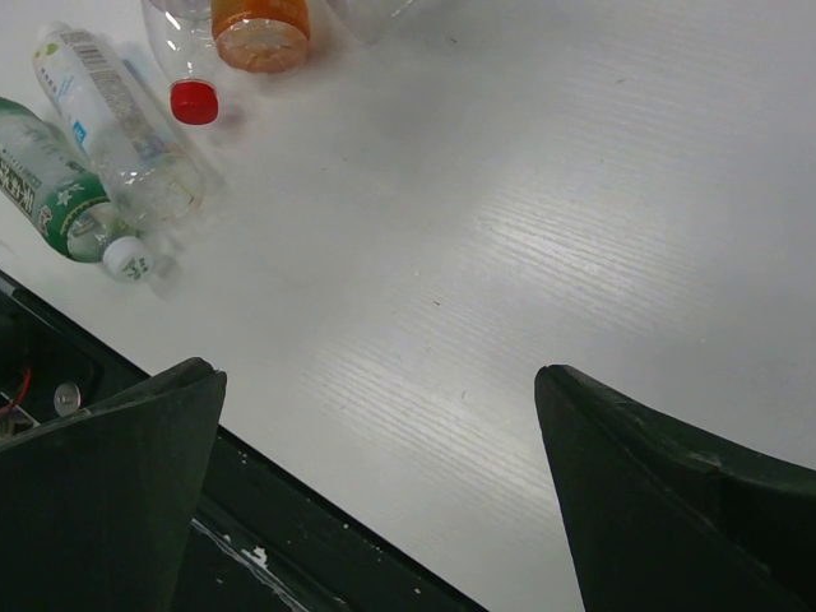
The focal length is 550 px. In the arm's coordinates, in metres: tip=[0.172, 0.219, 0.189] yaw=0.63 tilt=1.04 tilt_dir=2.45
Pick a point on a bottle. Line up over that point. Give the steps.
Bottle: at (9, 145)
Spot straight below the gripper: (506, 368)
Gap right in the picture ≈ -0.367 m
Gap up in the picture ≈ 0.169 m
Picture right, in the arm's axes = (cos(yaw), sin(yaw)) = (cos(0.63), sin(0.63)) = (0.808, 0.589)
Picture up, in the arm's axes = (-sin(yaw), cos(yaw)) = (-0.589, 0.808)
Move = gap right · picture right + gap up · picture up = -0.367 · (0.808, 0.589) + 0.169 · (-0.589, 0.808) = (-0.396, -0.080) m
Goal = tip + move = (0.172, 0.219) + (-0.396, -0.080) = (-0.224, 0.139) m
Length of the move = √((-0.396)² + (-0.080)²) = 0.404 m
Lined up before moving (within 0.02 m)? 0.404 ≥ 0.02, so no
